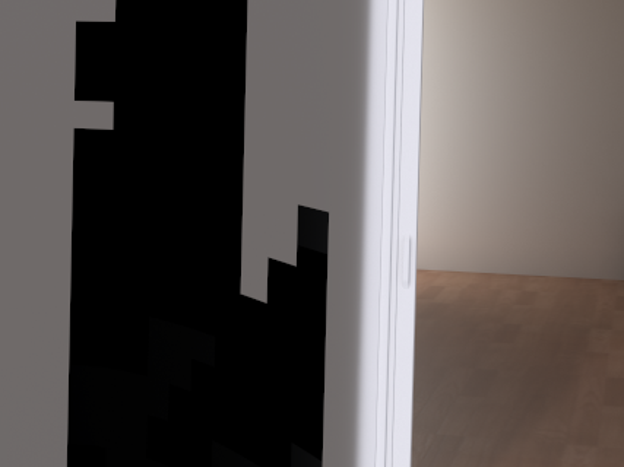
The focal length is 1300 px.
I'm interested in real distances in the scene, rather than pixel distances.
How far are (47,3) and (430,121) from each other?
6423 millimetres

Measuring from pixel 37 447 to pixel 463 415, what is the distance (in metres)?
2.27

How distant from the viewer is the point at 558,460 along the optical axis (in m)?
5.43

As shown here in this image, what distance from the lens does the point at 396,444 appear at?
4277mm

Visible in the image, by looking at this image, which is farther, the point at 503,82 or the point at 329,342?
the point at 503,82

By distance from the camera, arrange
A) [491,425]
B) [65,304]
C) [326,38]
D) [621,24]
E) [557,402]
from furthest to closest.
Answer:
[621,24], [557,402], [491,425], [65,304], [326,38]

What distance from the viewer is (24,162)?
4.46 meters

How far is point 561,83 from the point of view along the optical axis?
1022cm

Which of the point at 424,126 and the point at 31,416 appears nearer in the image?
the point at 31,416

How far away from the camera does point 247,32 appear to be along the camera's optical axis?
13.8 ft

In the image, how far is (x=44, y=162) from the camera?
4.44 metres

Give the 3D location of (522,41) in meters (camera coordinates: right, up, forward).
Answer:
(1.69, 1.54, 10.26)

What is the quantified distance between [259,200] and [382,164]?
427 millimetres

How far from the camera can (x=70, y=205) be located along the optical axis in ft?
14.5

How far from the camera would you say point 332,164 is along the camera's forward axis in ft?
13.8

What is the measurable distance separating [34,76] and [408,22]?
1.29 meters

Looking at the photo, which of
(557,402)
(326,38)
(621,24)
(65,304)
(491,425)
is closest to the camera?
(326,38)

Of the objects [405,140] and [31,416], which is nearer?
[405,140]

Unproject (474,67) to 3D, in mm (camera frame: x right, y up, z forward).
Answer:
(1313, 1341, 10387)

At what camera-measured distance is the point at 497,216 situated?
34.4 feet

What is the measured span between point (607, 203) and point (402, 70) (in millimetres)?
6459

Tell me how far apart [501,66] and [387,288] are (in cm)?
644

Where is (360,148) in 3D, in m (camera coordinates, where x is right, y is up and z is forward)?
(0.16, 0.27, 4.16)
